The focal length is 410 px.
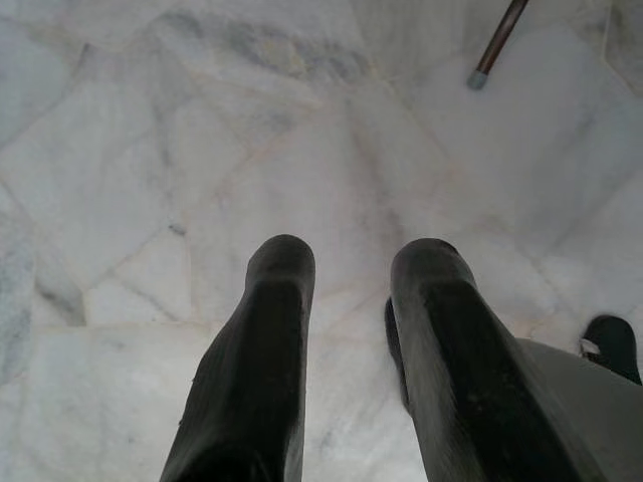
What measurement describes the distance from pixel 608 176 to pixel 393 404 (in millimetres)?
471

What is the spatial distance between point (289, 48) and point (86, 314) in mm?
546

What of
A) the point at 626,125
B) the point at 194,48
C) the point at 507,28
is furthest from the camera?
the point at 194,48

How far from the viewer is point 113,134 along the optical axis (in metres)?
0.68

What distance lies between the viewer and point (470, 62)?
629mm

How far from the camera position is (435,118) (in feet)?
2.06

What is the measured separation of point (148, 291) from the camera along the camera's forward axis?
0.65m

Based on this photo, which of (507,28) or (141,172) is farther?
(141,172)

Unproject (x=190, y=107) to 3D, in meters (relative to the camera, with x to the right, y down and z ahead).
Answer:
(-0.223, -0.223, 0.667)

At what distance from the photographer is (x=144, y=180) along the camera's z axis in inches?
26.23

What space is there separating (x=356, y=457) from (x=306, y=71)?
60.5 cm

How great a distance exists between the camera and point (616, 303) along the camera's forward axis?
59.5 cm

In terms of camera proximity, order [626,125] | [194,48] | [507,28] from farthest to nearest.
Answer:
[194,48] → [626,125] → [507,28]

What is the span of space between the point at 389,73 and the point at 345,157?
0.15 m

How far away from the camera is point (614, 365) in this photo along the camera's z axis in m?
0.58

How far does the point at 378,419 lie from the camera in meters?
0.61

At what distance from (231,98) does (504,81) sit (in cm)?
43.2

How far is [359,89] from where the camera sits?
2.107 feet

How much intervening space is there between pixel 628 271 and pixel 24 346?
0.95 metres

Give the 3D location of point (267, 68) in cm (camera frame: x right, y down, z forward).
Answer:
(-9.4, -28.4, 65.9)

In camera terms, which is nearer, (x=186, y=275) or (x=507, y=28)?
(x=507, y=28)

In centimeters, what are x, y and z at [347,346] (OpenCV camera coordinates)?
(3.3, 15.8, 62.1)
